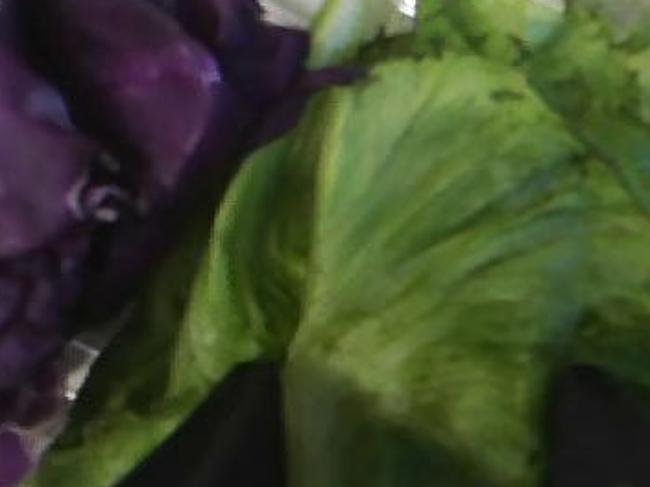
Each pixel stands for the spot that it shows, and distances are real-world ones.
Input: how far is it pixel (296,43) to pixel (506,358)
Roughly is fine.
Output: roughly 5 cm
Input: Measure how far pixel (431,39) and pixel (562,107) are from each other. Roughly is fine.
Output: roughly 2 cm
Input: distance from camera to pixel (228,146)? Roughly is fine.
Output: roughly 12 cm
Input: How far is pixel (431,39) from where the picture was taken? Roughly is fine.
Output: roughly 12 cm
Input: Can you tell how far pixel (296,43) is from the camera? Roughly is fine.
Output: roughly 12 cm
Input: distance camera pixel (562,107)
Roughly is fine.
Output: roughly 12 cm
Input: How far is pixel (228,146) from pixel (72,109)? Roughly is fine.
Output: roughly 2 cm
